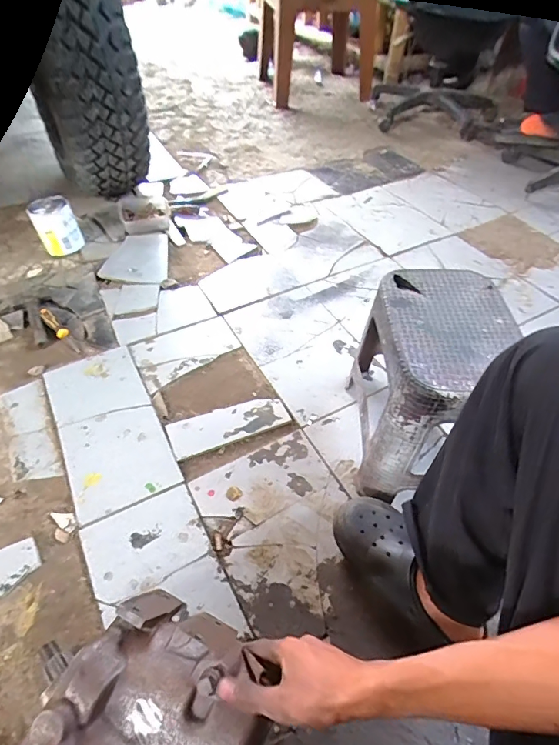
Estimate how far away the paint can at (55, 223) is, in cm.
124.8
